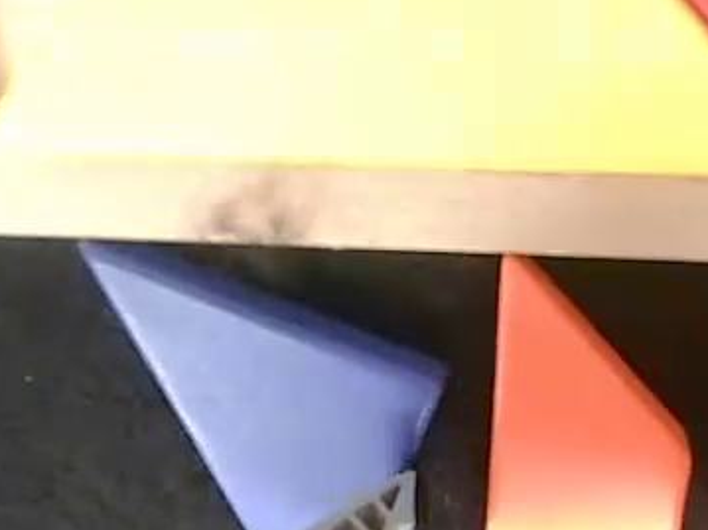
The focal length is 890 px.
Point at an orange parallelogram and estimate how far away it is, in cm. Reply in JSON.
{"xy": [584, 497], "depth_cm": 12.1}
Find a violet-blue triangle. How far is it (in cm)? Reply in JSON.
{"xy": [269, 387], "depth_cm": 12.4}
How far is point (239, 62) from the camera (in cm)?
10.7
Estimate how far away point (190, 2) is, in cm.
10.5
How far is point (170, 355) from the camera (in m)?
0.124
